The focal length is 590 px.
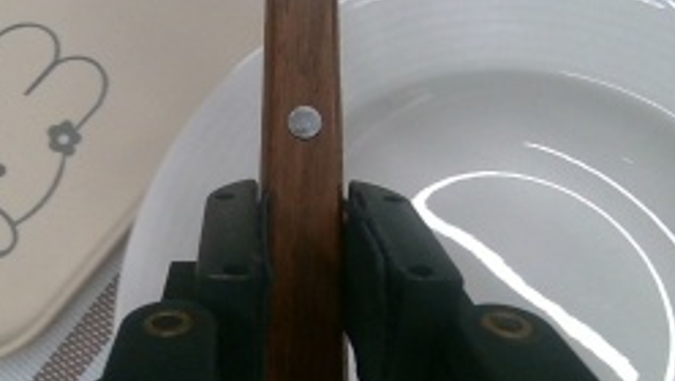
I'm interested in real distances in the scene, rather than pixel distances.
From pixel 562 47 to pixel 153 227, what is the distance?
4.89 inches

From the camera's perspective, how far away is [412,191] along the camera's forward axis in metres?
0.185

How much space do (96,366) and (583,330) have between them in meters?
0.144

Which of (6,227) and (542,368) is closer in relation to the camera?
(542,368)

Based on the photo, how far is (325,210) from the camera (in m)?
0.092

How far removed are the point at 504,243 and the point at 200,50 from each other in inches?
4.55

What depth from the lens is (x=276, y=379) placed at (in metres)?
0.088

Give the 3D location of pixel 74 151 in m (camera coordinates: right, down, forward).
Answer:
(-0.085, -0.013, 0.183)

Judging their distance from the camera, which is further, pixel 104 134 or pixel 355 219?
pixel 104 134

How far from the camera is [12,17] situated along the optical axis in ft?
0.640

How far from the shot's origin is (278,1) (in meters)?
0.103

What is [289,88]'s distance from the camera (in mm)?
96

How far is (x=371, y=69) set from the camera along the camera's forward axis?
17.2 cm

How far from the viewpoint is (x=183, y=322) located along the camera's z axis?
0.225 ft

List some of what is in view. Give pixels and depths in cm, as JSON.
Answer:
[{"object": "knife", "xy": [303, 164], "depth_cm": 9.3}]

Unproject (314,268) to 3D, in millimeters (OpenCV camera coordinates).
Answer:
(-4, 12, 92)

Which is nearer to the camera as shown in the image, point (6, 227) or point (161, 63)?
point (6, 227)

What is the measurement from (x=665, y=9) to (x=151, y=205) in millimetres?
151
